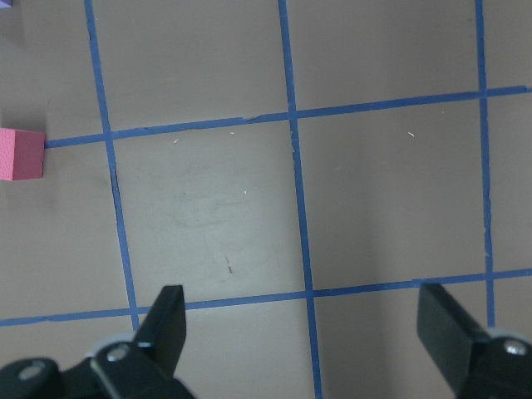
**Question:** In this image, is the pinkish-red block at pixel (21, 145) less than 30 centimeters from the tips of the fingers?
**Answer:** no

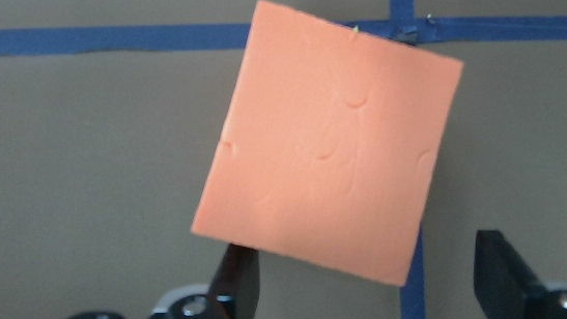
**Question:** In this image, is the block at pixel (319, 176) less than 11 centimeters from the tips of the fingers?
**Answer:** yes

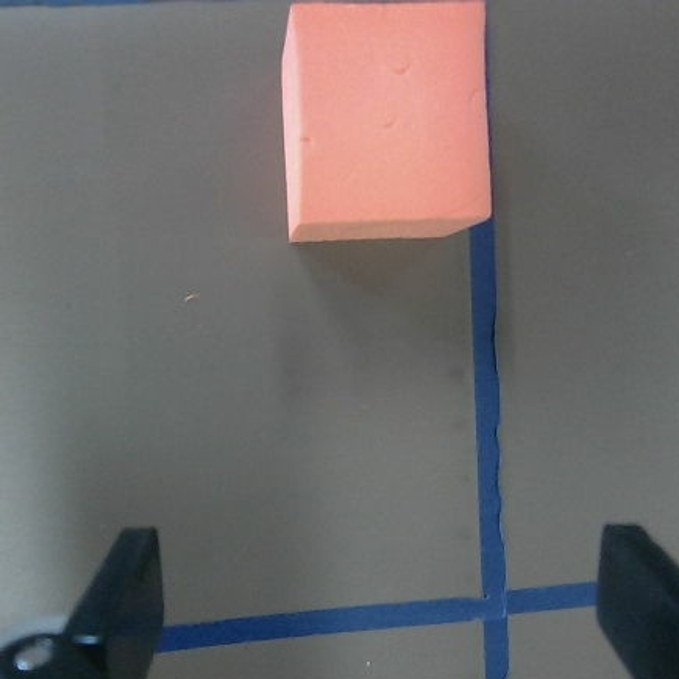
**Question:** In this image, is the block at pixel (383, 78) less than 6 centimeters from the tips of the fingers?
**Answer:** no

